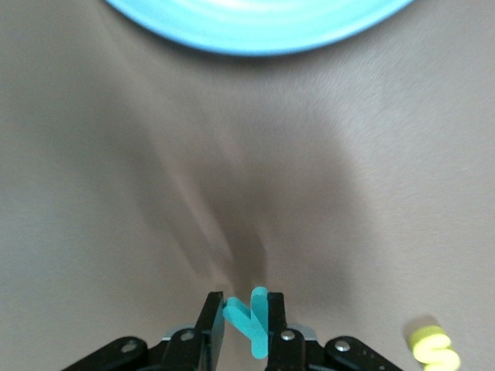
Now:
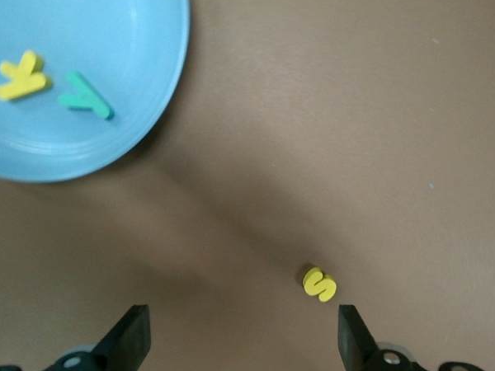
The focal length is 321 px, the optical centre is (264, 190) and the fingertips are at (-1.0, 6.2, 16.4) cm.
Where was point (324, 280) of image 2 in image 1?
[447, 350]
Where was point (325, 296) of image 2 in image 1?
out of view
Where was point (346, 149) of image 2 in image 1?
out of view
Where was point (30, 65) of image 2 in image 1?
out of view
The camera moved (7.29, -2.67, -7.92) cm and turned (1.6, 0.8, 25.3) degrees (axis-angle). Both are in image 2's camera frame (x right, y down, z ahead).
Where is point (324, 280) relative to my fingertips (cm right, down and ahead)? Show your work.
Same point in image 1: (447, 350)
Lens distortion: small
Without the rotation = (447, 350) rotated by (-1.6, -0.8, -25.3) degrees = (496, 266)
Shift in x = 496 − 324 = 172 px
Pixels from centre = 496 − 264 = 232 px
Depth = (focal length × move right − pixels from centre × move ahead) / shift = (321 × 7.29 − 232 × (-7.92)) / 172 = (2340.09 − (-1837.44)) / 172 = 4177.53 / 172 = 24.3 cm
Right of the camera = (x − centre x) × depth / focal length = (324 − 264) × 24.3 / 321 = 4.5 cm
Down from the camera = (y − centre y) × depth / focal length = (280 − 190) × 24.3 / 321 = 6.8 cm
Offset = (right, down, depth) − fingertips = (4.5, 6.8, 24.3) − (-1.0, 6.2, 16.4) = (5.5, 0.6, 7.9) cm
Between the fingers? no
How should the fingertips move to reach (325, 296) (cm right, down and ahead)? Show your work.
Same point in image 1: out of view, so can't triangulate
Estimated depth ≈ 24.2 cm
Right of the camera = (x − centre x) × depth / focal length = (325 − 264) × 24.2 / 321 = 4.6 cm
Down from the camera = (y − centre y) × depth / focal length = (296 − 190) × 24.2 / 321 = 8.0 cm
Offset = (right, down, depth) − fingertips = (4.6, 8.0, 24.2) − (-1.0, 6.2, 16.4) = (5.6, 1.8, 7.8) cm
Between the fingers? no
